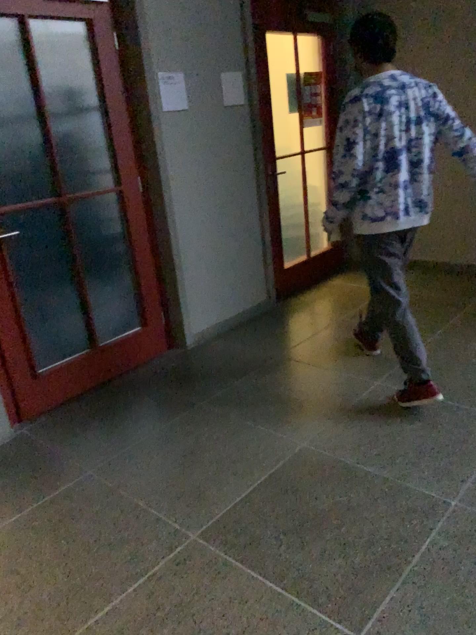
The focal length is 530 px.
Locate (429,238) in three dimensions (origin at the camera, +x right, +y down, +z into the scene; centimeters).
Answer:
(172, -65, 474)

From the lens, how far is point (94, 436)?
8.65 ft

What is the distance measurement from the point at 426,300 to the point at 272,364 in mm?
1495

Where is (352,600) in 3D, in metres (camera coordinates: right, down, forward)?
(0.35, 0.87, 1.60)

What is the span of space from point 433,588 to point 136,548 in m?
1.00

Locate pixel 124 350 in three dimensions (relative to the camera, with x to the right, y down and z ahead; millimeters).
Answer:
(-700, 243, 3287)

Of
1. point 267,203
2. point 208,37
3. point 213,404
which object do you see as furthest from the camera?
point 267,203

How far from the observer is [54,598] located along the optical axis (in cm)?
172

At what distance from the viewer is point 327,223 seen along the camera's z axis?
8.70ft

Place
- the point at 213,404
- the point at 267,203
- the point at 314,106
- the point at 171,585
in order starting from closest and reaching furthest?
the point at 171,585, the point at 213,404, the point at 267,203, the point at 314,106

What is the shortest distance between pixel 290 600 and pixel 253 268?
272 centimetres

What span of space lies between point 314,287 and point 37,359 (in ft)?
8.05

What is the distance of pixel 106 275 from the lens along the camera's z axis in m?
3.39

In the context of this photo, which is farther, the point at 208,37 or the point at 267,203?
the point at 267,203

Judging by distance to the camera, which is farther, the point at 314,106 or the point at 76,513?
the point at 314,106

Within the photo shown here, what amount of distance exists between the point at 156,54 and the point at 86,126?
597 mm

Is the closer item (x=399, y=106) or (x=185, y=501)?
(x=185, y=501)

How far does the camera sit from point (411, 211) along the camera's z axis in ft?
8.03

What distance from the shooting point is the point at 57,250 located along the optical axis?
113 inches

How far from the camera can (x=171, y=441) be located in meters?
2.52

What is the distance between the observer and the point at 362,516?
193 centimetres

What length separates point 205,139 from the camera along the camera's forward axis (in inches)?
137

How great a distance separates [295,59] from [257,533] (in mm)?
3616
